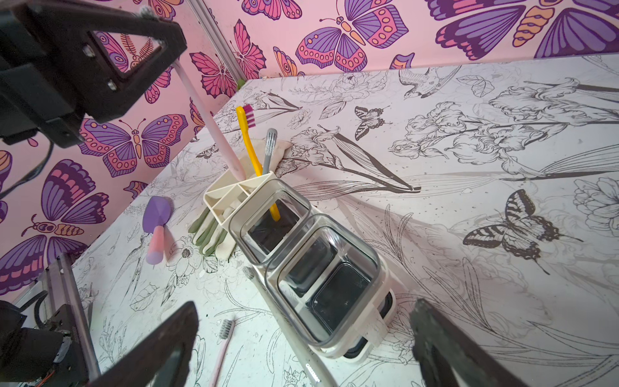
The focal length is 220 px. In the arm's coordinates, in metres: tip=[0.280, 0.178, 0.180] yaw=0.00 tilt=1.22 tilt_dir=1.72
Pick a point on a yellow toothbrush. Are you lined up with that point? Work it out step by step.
Yellow toothbrush: pixel (256, 165)
Going straight down, the gripper lands at: (346, 344)
Offset right in the image ≈ -0.082 m
Offset up in the image ≈ 0.169 m
Image right, in the arm's axes = (cos(yaw), sin(yaw)) = (cos(0.00), sin(0.00)) = (1.000, 0.000)
Image up, in the arm's axes = (-sin(yaw), cos(yaw)) = (0.000, 1.000)
Move = offset right · image right + offset up · image up = -0.082 · (1.000, 0.000) + 0.169 · (0.000, 1.000) = (-0.082, 0.169) m
New position = tip + move = (0.280, 0.178) + (-0.082, 0.169) = (0.198, 0.347) m
Distance to move = √((-0.082)² + 0.169²) = 0.188 m
Lined up (within 0.02 m)? 0.188 ≥ 0.02, so no
